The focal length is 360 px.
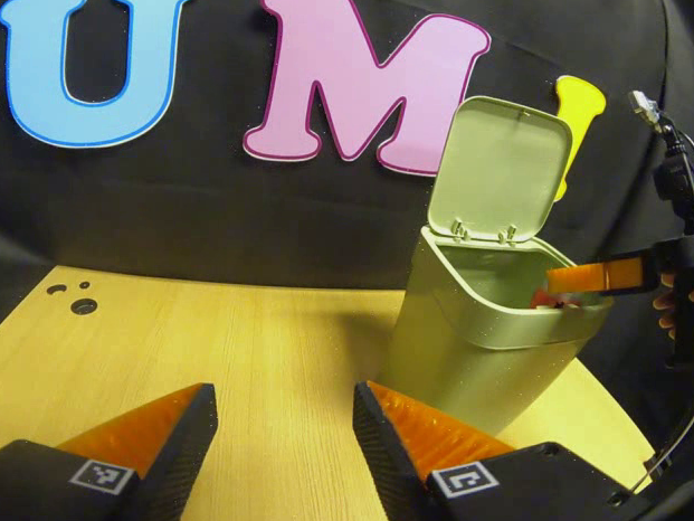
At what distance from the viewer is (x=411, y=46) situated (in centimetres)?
43.8

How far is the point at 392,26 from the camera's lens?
16.38 inches

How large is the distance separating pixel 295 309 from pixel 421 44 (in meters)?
0.56

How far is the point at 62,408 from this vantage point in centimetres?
32.1

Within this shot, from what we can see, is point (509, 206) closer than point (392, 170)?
Yes

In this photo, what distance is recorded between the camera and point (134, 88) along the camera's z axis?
0.37m

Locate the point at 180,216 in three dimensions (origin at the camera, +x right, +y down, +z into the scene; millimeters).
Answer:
(-271, -80, 533)

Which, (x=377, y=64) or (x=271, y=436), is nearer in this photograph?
(x=271, y=436)

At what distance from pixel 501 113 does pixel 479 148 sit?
2.26 inches

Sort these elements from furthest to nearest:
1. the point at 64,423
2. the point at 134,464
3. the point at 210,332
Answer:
the point at 210,332, the point at 64,423, the point at 134,464

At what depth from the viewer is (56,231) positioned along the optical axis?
1.622ft

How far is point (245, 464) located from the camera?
34.4 cm

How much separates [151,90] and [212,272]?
0.39 meters

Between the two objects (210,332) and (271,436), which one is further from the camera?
(210,332)

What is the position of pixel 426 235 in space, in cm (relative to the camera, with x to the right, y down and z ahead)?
(9.8, -3.3, 42.9)

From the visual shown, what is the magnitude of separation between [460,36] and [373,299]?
22.59 inches

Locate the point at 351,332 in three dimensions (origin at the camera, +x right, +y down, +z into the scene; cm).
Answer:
(1.1, 14.3, 61.6)

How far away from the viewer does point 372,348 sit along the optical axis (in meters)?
0.59

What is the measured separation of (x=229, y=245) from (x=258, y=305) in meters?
0.14

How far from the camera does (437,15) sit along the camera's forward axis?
0.41 meters

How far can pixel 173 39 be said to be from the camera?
0.35m

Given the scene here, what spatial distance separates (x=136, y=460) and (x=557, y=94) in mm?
793

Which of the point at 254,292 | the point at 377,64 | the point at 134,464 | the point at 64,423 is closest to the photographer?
the point at 134,464
